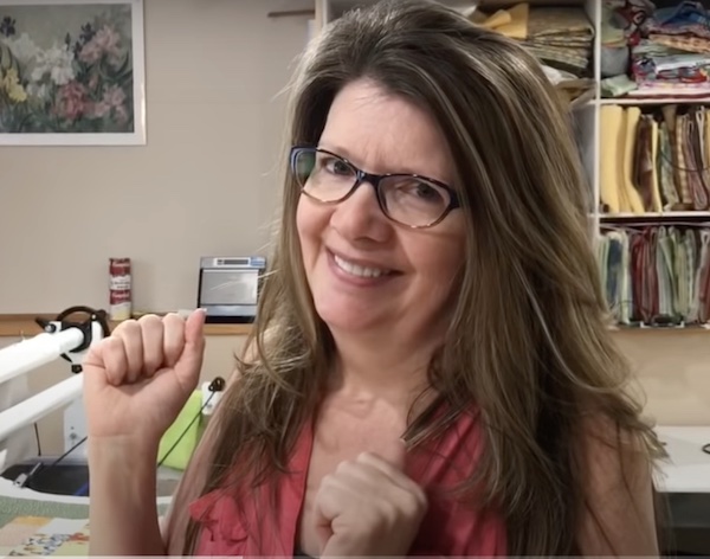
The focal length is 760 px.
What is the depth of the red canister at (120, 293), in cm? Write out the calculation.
Edges: (120, 258), (120, 321)
Actual span ≈ 14.1 cm
Span in the image = 321 - 258 = 63 px
Distance from the camera = focal length × actual span / span in the image = 760 × 14.1 / 63 = 170.1 cm
